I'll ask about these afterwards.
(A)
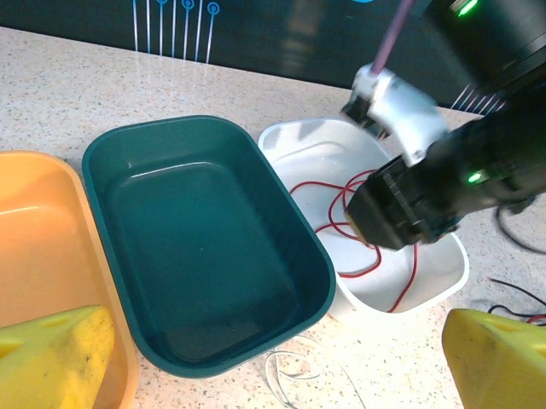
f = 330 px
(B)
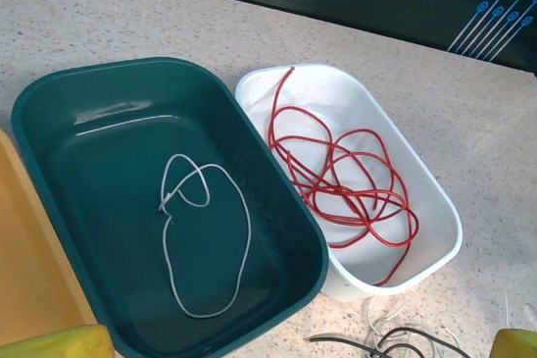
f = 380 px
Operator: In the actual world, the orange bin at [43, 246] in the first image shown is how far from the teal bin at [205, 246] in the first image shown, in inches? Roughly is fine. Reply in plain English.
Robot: About 6 inches apart.
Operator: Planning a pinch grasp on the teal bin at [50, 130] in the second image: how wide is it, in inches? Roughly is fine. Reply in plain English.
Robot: 7 inches or so.
